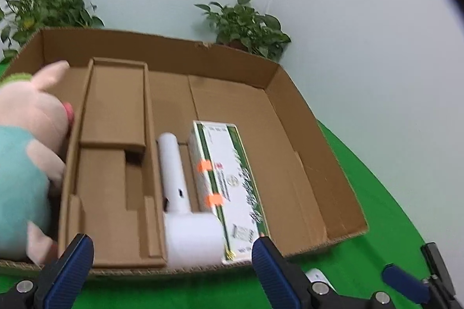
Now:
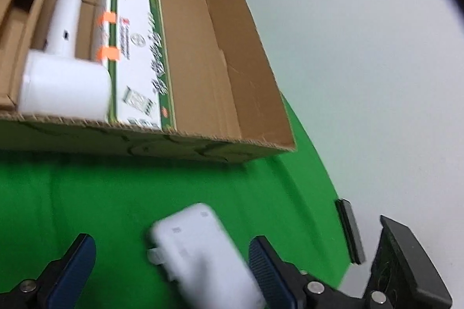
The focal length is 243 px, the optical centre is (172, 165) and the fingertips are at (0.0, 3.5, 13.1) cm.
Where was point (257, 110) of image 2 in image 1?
[334, 203]
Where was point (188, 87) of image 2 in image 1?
[277, 207]
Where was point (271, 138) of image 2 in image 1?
[349, 223]
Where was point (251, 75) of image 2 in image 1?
[324, 172]
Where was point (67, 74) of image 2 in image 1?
[193, 229]
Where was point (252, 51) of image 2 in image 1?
[320, 148]
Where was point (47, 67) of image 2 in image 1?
[178, 226]
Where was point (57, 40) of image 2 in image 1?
[176, 199]
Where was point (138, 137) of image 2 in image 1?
[248, 265]
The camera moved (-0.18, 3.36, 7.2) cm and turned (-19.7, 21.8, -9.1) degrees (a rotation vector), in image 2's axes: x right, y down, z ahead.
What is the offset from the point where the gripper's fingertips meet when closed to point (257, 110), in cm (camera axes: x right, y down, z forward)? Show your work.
Same point in image 1: (334, 203)
Lens distortion: too large to triangulate
Estimated depth ≈ 27.7 cm
Right of the camera ≈ 10.4 cm
Down from the camera ≈ -6.6 cm
Offset = (right, down, depth) - fingertips = (10.4, -6.6, 27.7) - (0.0, 3.5, 13.1) = (10.4, -10.1, 14.6) cm
Between the fingers? no
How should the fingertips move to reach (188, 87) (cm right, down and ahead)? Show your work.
Same point in image 1: (277, 207)
Lens distortion: too large to triangulate
Estimated depth ≈ 25.6 cm
Right of the camera ≈ 1.8 cm
Down from the camera ≈ -8.5 cm
Offset = (right, down, depth) - fingertips = (1.8, -8.5, 25.6) - (0.0, 3.5, 13.1) = (1.8, -12.0, 12.5) cm
Between the fingers? no
